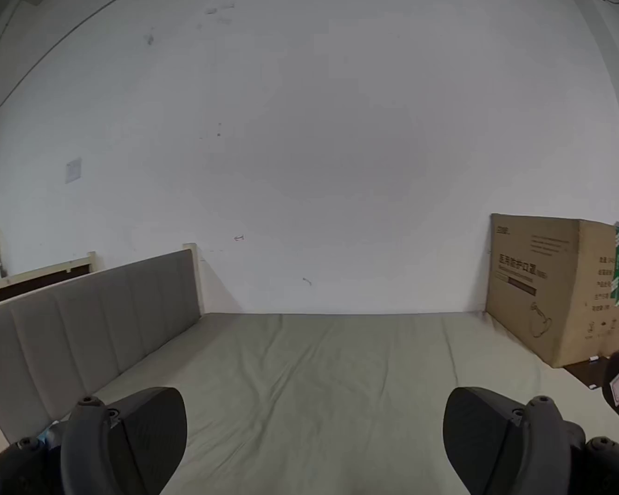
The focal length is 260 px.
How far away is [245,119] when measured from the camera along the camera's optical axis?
3.984ft

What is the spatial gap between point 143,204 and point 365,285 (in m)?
1.313

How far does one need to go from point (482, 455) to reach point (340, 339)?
95.1cm

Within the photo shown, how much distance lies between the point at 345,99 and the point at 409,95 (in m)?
0.314

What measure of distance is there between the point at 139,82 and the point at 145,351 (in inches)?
63.03

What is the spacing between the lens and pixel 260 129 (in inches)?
47.69

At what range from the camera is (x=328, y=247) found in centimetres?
123.5

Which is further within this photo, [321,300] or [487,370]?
[321,300]

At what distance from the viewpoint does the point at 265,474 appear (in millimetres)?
370

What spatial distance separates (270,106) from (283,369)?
1.173 meters

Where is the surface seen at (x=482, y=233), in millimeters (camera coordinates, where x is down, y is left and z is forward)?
(-88, -849, 1121)

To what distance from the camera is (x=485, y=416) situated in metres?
0.061

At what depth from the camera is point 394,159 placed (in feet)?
3.764

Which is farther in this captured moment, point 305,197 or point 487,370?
point 305,197

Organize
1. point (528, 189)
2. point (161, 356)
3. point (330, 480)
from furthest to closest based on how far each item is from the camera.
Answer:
1. point (528, 189)
2. point (161, 356)
3. point (330, 480)

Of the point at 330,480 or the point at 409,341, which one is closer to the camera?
the point at 330,480

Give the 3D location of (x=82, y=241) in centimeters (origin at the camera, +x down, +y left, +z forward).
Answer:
(-8.7, 162.1, 144.2)

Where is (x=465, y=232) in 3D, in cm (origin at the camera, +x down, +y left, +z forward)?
(-8.8, -75.2, 113.5)

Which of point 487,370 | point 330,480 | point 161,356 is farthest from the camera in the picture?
point 161,356

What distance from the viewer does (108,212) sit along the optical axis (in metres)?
1.380

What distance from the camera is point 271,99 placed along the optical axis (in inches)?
46.71

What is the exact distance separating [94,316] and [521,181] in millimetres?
1899

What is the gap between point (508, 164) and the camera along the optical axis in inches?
41.48
